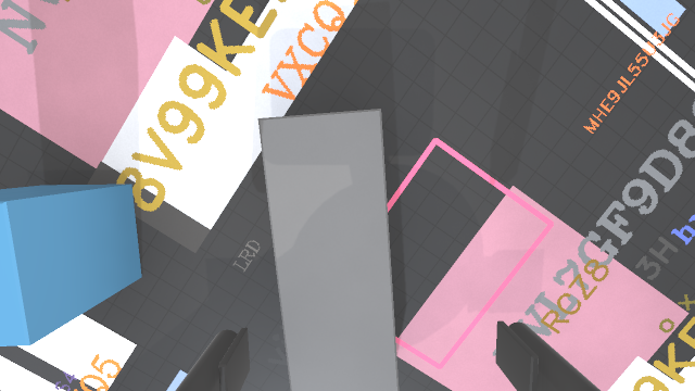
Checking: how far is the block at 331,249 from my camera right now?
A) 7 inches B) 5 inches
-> B
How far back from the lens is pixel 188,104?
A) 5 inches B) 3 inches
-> A
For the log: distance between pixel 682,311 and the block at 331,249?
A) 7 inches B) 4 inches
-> A
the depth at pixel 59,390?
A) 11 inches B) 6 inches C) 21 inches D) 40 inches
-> B
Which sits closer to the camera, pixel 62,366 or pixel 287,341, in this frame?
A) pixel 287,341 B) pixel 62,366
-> A
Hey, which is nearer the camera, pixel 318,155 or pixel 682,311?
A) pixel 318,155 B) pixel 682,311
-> A
